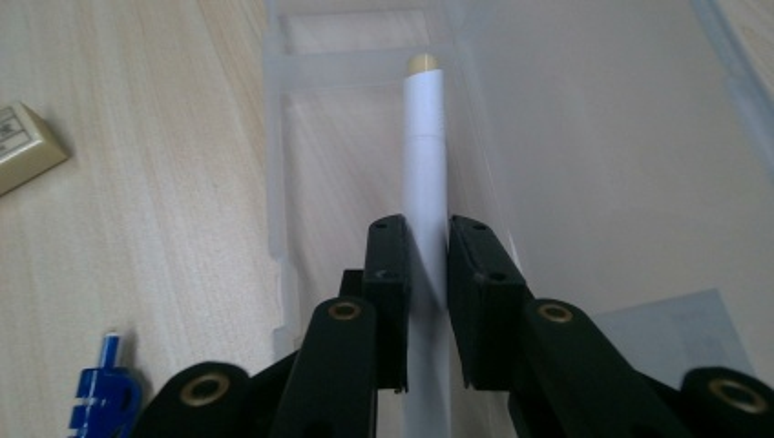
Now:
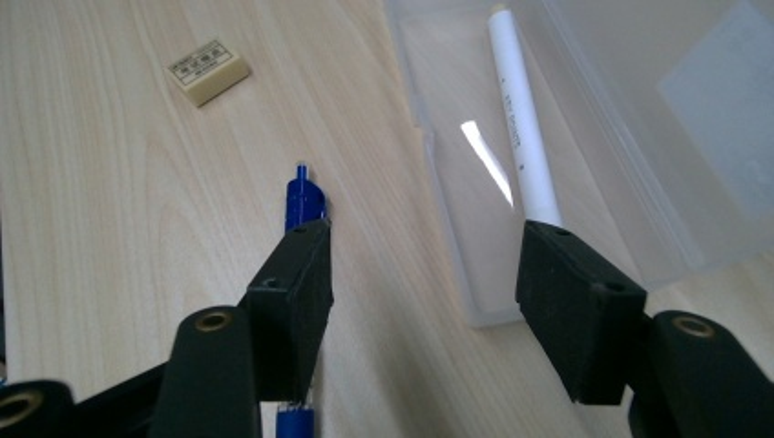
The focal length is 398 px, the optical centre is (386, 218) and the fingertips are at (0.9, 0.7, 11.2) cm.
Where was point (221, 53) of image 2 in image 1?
[15, 133]
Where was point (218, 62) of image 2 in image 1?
[7, 148]
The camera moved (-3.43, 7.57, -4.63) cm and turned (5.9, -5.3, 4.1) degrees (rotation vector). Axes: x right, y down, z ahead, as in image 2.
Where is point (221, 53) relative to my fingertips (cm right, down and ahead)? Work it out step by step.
Match in image 1: (15, 133)
Lens distortion: small
Corrected for the turn = (15, 133) rotated by (-5.9, 5.3, -4.1) degrees = (79, 203)
Parallax in y = 203 - 53 = 150 px
Pixels from centre = 203 - 218 = -15 px
Depth = (focal length · move down - pixels from centre · move ahead) / parallax = (398 · 7.57 - (-15) · (-4.63)) / 150 = (3012.86 - 69.45) / 150 = 2943.41 / 150 = 19.6 cm
Right of the camera = (x - centre x) · depth / focal length = (221 - 386) · 19.6 / 398 = -8.1 cm
Down from the camera = (y - centre y) · depth / focal length = (53 - 218) · 19.6 / 398 = -8.1 cm
Offset = (right, down, depth) - fingertips = (-8.1, -8.1, 19.6) - (0.9, 0.7, 11.2) = (-9.0, -8.8, 8.4) cm
Between the fingers? no
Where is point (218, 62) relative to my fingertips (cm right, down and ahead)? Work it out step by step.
Match in image 1: (7, 148)
Lens distortion: small
Corrected for the turn = (7, 148) rotated by (-5.9, 5.3, -4.1) degrees = (72, 217)
Parallax in y = 217 - 62 = 155 px
Pixels from centre = 217 - 218 = -1 px
Depth = (focal length · move down - pixels from centre · move ahead) / parallax = (398 · 7.57 - (-1) · (-4.63)) / 155 = (3012.86 - 4.63) / 155 = 3008.23 / 155 = 19.4 cm
Right of the camera = (x - centre x) · depth / focal length = (218 - 386) · 19.4 / 398 = -8.2 cm
Down from the camera = (y - centre y) · depth / focal length = (62 - 218) · 19.4 / 398 = -7.6 cm
Offset = (right, down, depth) - fingertips = (-8.2, -7.6, 19.4) - (0.9, 0.7, 11.2) = (-9.1, -8.3, 8.2) cm
Between the fingers? no
